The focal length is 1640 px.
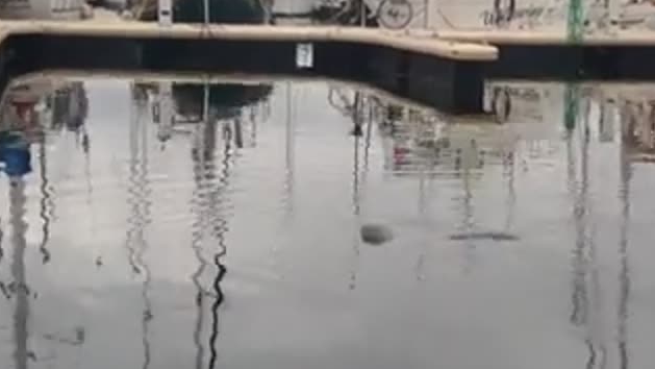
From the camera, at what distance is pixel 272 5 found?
46812 millimetres

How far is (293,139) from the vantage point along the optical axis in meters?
18.8

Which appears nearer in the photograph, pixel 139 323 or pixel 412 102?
pixel 139 323

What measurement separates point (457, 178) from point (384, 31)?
1468 cm

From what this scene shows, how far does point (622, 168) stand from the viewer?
54.1ft

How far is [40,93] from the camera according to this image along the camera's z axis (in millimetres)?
23895

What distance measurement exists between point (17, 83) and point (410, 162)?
33.9 feet

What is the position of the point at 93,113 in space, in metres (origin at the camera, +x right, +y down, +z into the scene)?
(-3.00, -0.91, 21.26)

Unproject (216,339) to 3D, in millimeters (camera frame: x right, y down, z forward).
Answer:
(-609, 846, 8982)

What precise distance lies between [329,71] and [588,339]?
2167 cm

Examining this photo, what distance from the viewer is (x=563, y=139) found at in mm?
19364

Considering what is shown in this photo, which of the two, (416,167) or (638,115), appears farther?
(638,115)

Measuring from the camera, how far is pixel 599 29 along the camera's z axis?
3385cm

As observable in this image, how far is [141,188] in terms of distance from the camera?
14.6 meters

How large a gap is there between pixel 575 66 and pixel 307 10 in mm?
20427

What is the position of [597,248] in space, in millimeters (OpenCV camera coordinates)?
(1974, 468, 11894)

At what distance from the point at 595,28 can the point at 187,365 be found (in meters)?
26.6

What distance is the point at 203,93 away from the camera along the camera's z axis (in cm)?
2509

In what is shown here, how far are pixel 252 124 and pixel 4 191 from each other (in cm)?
668

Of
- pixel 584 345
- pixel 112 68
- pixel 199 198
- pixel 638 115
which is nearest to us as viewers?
pixel 584 345

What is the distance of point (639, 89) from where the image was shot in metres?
28.1

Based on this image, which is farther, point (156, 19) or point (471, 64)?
point (156, 19)

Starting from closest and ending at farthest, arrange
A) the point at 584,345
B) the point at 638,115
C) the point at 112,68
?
1. the point at 584,345
2. the point at 638,115
3. the point at 112,68
